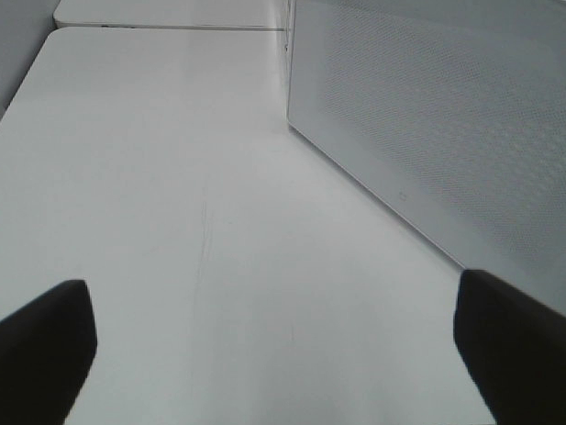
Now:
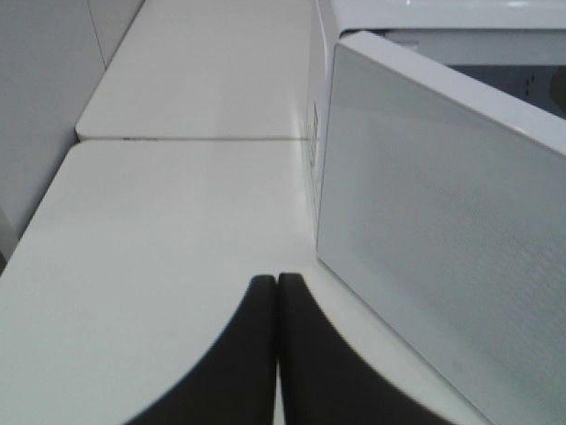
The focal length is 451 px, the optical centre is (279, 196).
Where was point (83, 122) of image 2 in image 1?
[60, 9]
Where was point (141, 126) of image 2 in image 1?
[119, 14]
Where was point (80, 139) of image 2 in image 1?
[58, 26]
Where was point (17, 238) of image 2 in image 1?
[4, 107]
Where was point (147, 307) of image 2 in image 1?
[131, 164]
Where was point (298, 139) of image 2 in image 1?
[274, 29]
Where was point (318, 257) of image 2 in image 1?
[289, 125]
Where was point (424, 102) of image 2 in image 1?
out of view
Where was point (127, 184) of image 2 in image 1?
[107, 65]
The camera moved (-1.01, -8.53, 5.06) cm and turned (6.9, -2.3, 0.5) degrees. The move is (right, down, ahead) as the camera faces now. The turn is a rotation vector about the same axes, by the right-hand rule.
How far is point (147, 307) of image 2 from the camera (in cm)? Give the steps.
Match in image 1: (131, 164)
Lens distortion: small
With the camera's turn undone = (131, 164) rotated by (-6.9, 2.3, -0.5) degrees = (151, 220)
Parallax in y = 220 - 307 = -87 px
Pixels from centre = 220 - 196 = 24 px
Depth = (focal length * move down - pixels from centre * move ahead) / parallax = (451 * (-8.53) - 24 * 5.06) / (-87) = (-3847.03 - 121.44) / (-87) = -3968.47 / (-87) = 45.6 cm
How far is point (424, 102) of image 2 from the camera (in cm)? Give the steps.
Match in image 1: out of view, so can't triangulate
Estimated depth ~ 30.3 cm
